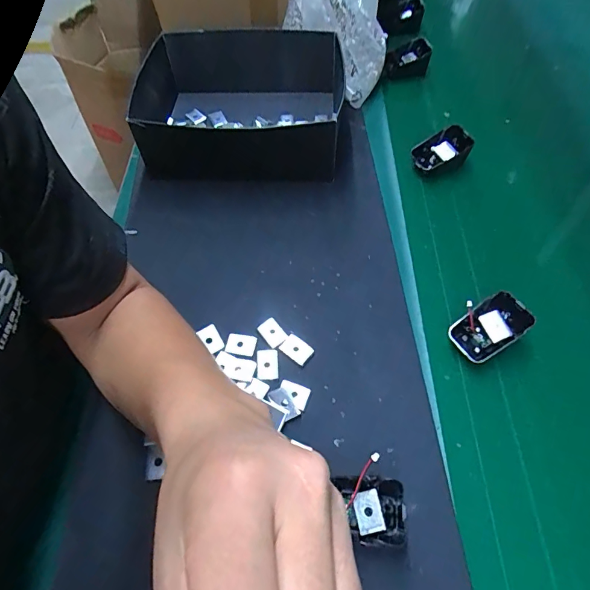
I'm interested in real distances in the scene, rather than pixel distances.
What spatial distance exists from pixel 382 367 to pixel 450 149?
30.3 centimetres

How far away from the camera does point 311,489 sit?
0.432ft

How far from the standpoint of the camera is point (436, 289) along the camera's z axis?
17.68 inches

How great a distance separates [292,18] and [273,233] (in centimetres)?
34.3

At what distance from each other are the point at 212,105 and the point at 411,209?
1.045ft

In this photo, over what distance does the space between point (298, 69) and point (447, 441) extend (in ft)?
1.713

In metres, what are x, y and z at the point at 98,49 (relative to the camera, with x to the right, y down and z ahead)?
(-0.567, -0.707, 1.230)

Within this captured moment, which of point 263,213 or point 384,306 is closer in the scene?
point 384,306

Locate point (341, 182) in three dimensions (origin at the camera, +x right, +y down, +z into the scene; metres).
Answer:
(0.057, -0.140, 0.531)

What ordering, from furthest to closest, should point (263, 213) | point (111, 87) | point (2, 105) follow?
point (111, 87)
point (263, 213)
point (2, 105)

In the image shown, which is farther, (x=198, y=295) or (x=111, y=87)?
(x=111, y=87)

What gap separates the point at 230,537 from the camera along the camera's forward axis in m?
0.112

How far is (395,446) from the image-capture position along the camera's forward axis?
0.357m

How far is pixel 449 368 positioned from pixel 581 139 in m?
0.852

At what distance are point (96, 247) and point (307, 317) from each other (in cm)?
20.5

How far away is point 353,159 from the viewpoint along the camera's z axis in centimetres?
55.1

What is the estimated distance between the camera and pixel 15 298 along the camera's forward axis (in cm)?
26.3

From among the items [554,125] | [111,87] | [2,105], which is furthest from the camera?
[111,87]

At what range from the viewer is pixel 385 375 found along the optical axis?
392 millimetres

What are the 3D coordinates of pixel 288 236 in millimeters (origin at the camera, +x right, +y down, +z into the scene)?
(-8, -68, 494)

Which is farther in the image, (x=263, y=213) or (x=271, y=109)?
(x=271, y=109)

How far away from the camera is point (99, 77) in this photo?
1.093 meters

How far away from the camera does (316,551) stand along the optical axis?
4.79 inches
